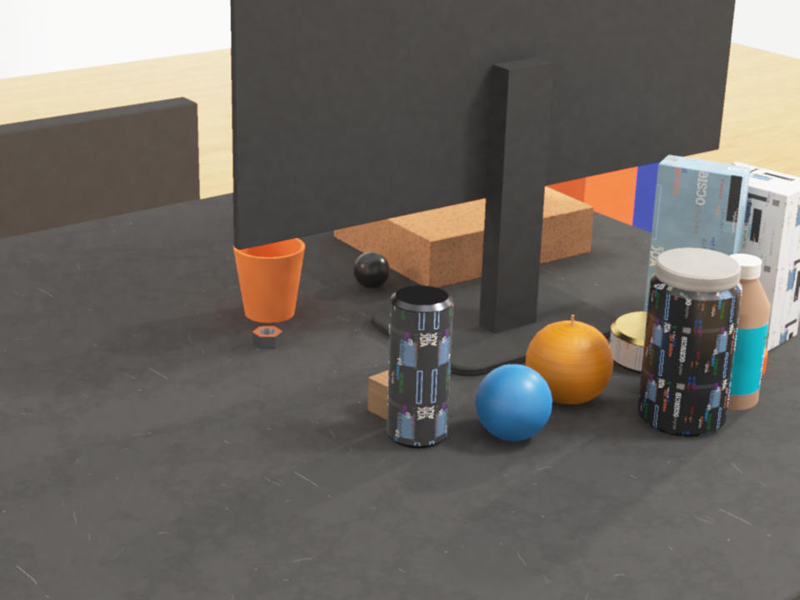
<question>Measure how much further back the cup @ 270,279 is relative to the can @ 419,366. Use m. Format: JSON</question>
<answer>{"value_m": 0.25}</answer>
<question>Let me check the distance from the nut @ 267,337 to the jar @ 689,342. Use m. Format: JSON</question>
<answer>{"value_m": 0.42}</answer>
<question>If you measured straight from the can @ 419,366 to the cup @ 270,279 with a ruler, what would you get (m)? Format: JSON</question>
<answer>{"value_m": 0.30}</answer>
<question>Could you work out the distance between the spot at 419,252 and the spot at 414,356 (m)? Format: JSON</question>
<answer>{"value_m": 0.39}</answer>
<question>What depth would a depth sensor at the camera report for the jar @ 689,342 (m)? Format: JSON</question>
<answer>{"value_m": 1.27}</answer>
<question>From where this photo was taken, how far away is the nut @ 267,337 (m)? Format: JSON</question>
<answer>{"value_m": 1.45}</answer>
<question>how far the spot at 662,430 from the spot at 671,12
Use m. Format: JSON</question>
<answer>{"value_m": 0.47}</answer>
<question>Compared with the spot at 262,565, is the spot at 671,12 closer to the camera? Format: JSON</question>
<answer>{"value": false}</answer>
